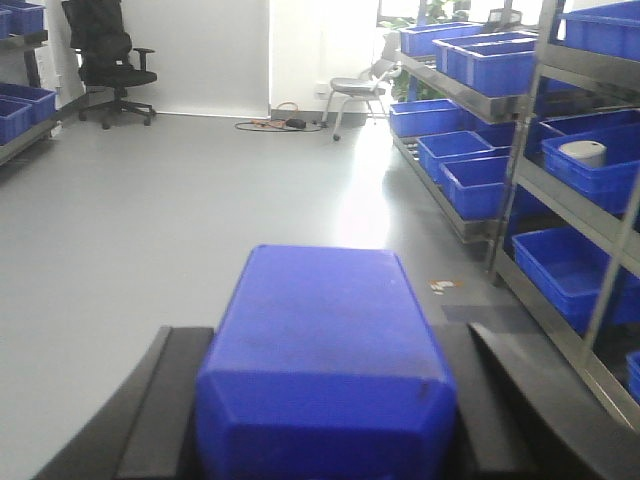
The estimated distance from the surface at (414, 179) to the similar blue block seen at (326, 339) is 3.11 m.
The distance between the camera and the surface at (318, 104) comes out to 4.20 m.
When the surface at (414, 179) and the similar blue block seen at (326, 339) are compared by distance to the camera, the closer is the similar blue block seen at (326, 339).
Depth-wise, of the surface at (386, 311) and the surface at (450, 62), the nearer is the surface at (386, 311).
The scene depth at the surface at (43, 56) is 3.52 m.
